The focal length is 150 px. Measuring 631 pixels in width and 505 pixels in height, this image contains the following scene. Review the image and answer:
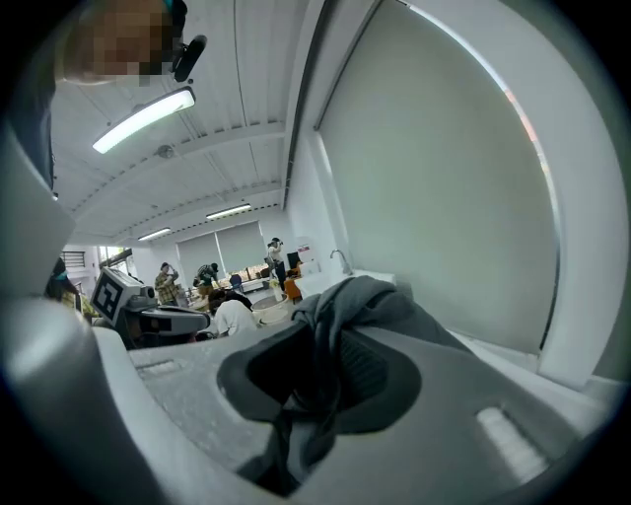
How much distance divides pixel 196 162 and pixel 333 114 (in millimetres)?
2297

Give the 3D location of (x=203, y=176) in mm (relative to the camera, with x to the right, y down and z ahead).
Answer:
(-2248, -1397, 2333)

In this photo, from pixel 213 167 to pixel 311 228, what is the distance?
2.142 metres

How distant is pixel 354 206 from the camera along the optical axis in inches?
56.58

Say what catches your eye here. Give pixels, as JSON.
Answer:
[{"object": "cloth", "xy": [365, 295]}]

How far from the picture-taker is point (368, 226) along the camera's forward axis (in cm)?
130.2

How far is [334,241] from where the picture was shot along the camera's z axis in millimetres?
1705

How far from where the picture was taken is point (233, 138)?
5.180ft

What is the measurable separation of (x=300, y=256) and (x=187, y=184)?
109.21 inches

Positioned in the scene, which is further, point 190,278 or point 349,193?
point 190,278

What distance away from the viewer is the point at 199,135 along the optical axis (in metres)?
1.433

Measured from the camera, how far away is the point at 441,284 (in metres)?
0.722

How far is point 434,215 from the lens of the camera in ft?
2.260

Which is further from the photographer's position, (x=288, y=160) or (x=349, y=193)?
(x=288, y=160)

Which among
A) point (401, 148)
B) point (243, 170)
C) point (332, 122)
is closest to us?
point (401, 148)

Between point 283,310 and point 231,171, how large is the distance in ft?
9.412

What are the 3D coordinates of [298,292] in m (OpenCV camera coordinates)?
(-0.445, 0.996, 3.195)

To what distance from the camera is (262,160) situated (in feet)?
8.477
